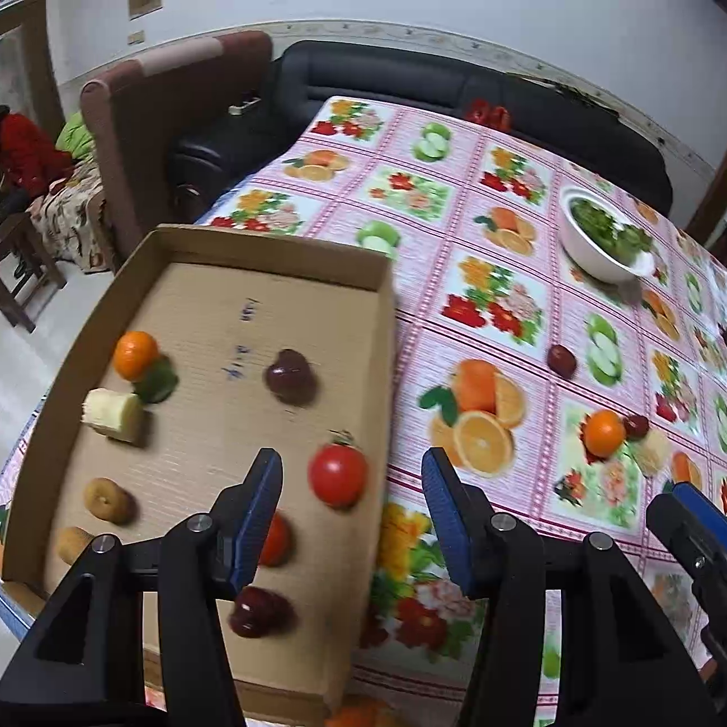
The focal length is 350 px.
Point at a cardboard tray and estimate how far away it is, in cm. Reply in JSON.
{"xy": [223, 298], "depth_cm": 25.8}
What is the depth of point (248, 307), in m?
0.256
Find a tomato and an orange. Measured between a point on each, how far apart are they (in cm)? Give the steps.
Tomato: pixel (338, 468), depth ≈ 17.1 cm
Orange: pixel (136, 349), depth ≈ 19.0 cm
Difference in the image plane ≈ 14.5 cm
Depth difference = 19.0 − 17.1 = 1.9 cm
Straight-line distance = √(difference in the image plane² + depth difference²) = √(14.5² + 1.9²) = 14.6 cm
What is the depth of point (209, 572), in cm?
6.3
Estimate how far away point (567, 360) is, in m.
0.246
